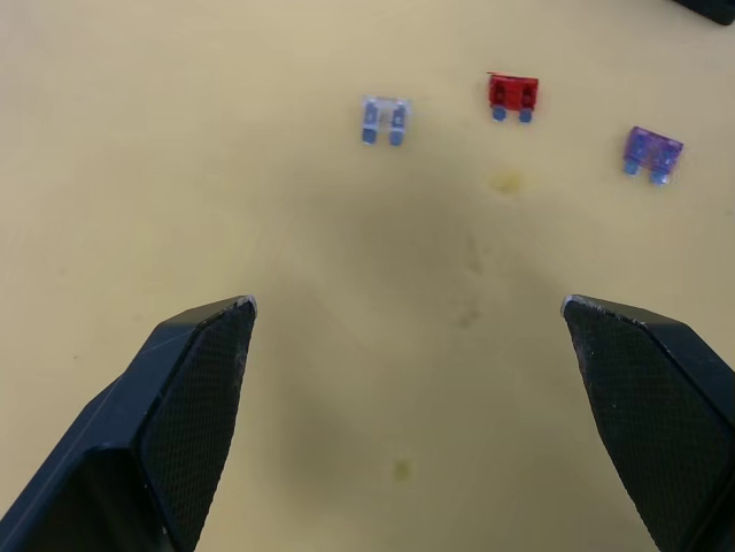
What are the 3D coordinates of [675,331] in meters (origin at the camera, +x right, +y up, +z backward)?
(0.052, -0.009, -0.075)

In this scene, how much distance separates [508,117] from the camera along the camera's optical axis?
0.558 ft

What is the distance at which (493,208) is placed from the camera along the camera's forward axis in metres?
0.15

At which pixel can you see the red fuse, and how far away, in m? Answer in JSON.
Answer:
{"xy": [513, 94], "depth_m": 0.168}

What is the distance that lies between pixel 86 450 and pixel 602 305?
0.298 ft

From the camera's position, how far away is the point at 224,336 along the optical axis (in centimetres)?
8.4

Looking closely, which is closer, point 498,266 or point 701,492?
point 701,492

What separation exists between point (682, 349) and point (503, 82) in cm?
12.9

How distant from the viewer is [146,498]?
2.31 inches

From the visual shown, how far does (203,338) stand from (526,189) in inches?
4.96

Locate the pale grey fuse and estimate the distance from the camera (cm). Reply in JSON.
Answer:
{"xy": [385, 119], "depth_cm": 16.6}

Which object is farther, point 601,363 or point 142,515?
point 601,363

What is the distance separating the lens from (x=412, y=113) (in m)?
0.17

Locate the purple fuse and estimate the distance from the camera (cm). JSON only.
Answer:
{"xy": [654, 153], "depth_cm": 16.0}

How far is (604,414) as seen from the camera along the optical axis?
86mm

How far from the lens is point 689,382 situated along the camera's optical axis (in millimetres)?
64

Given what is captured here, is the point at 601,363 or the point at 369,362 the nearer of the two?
the point at 601,363

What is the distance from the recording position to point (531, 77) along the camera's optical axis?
17.0 centimetres

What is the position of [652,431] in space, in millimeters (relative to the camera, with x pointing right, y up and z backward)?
(45, -25, -70)
